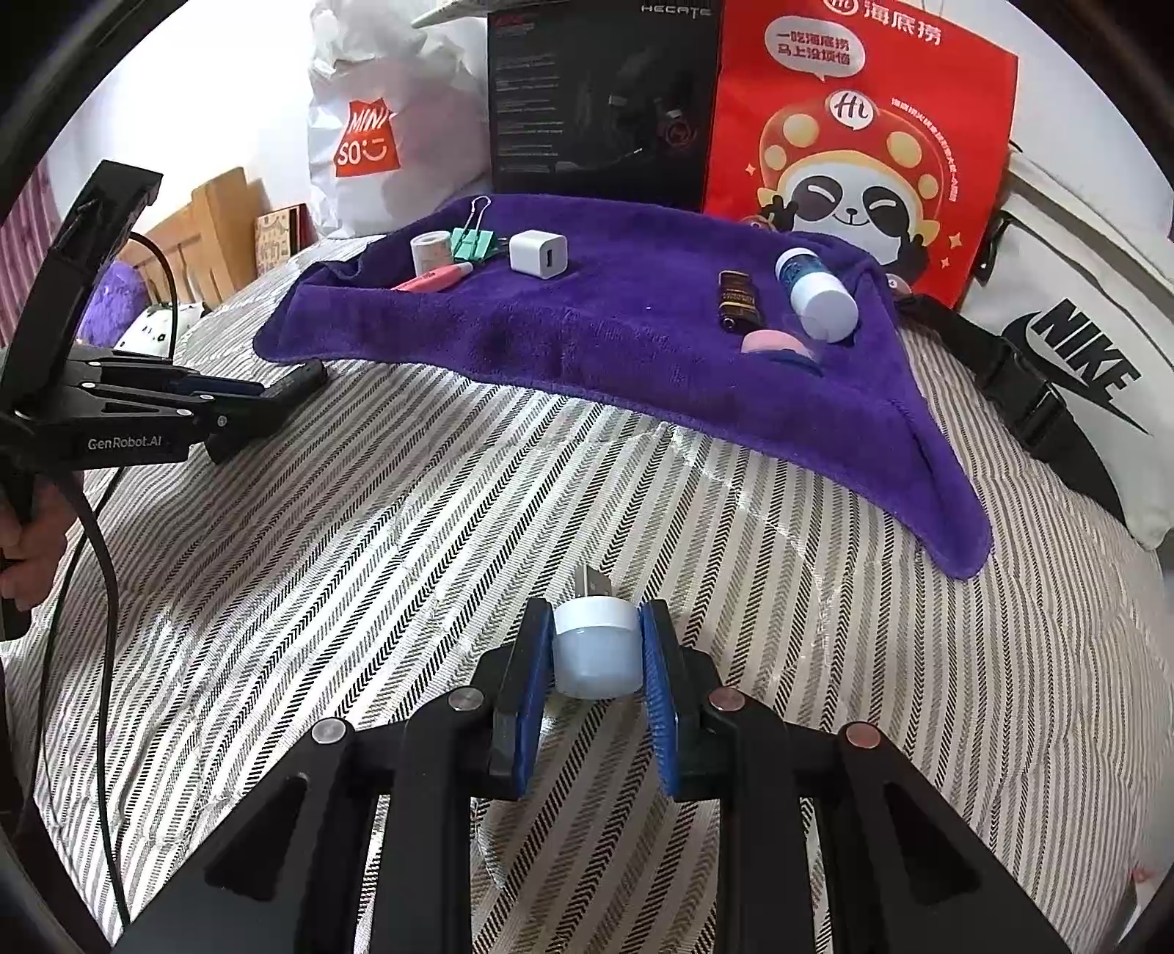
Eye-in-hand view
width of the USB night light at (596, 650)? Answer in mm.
Roughly 21 millimeters.
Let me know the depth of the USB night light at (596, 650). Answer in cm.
Roughly 9.8 centimeters.
